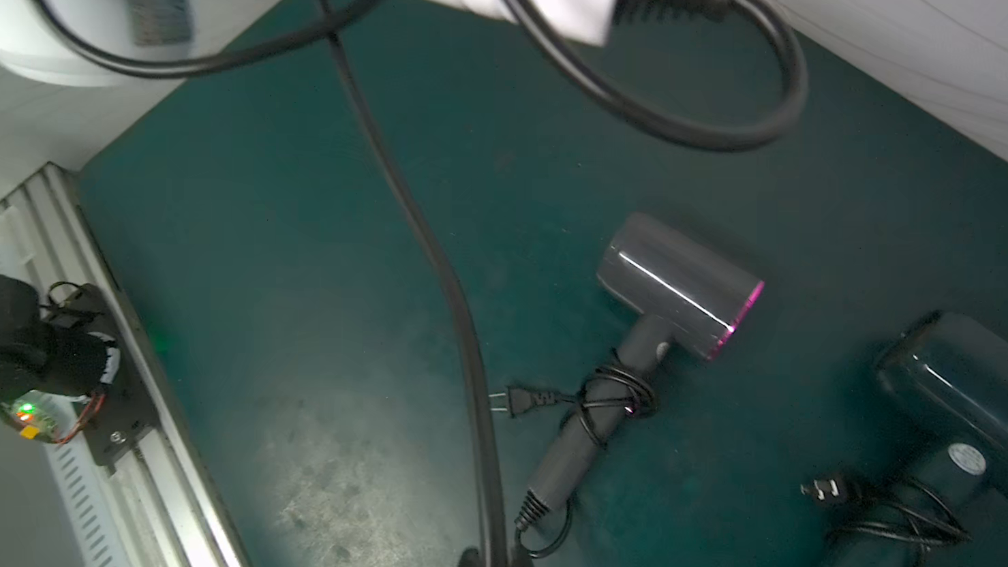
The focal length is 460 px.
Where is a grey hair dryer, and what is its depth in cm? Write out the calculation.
Pixel: (692, 296)
Opposite edges: (528, 485), (702, 246)
Size in pixels = sqrt((702 - 528)**2 + (485 - 246)**2) = 296 px
Actual size ~ 22.4 cm
Depth = focal length * actual size / size in pixels = 460 * 22.4 / 296 = 34.8 cm
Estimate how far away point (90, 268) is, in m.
0.56
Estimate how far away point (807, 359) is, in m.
0.39
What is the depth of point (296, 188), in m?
0.55
